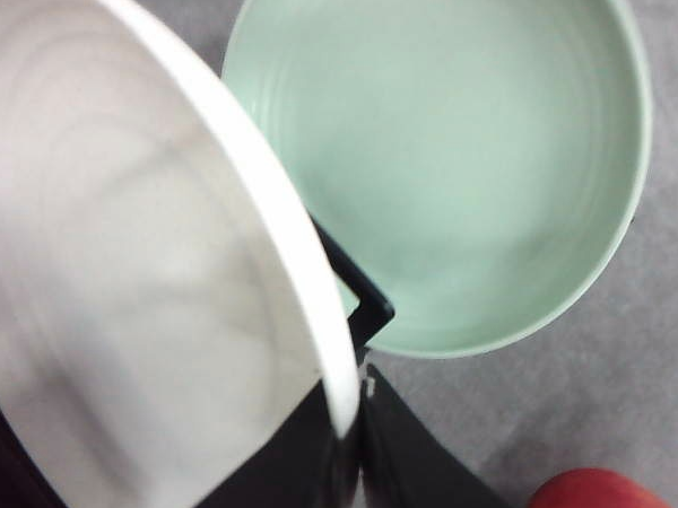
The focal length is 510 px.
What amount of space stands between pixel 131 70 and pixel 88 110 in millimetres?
27

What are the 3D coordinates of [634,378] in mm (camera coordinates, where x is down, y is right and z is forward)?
(80, 190, 327)

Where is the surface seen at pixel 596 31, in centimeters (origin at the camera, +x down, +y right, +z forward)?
(-8.6, 9.9, 19.7)

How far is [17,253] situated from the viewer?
20.3cm

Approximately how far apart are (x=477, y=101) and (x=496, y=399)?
175 millimetres

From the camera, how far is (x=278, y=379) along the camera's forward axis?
14.1 centimetres

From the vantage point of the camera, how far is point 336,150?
0.278 metres

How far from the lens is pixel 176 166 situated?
0.458ft

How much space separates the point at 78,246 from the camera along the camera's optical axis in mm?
178

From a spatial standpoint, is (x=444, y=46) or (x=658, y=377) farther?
(x=658, y=377)

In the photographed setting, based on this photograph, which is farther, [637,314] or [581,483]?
[637,314]

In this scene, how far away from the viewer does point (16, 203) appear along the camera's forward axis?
19.0cm

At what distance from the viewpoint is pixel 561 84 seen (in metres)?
0.213

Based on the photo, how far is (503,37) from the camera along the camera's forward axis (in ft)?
0.727

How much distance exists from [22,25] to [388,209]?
175mm

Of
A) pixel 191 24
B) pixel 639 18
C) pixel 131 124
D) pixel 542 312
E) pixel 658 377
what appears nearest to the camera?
pixel 131 124

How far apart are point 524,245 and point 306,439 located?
0.579 ft

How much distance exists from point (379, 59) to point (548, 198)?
0.347 ft

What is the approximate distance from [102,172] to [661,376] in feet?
1.138

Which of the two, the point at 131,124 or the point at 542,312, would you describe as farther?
the point at 542,312

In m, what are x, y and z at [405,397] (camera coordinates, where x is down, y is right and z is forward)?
(0.084, 0.038, 0.297)

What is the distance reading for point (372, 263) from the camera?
276mm

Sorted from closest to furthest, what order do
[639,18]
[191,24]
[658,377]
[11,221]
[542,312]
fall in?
[11,221] → [542,312] → [658,377] → [191,24] → [639,18]
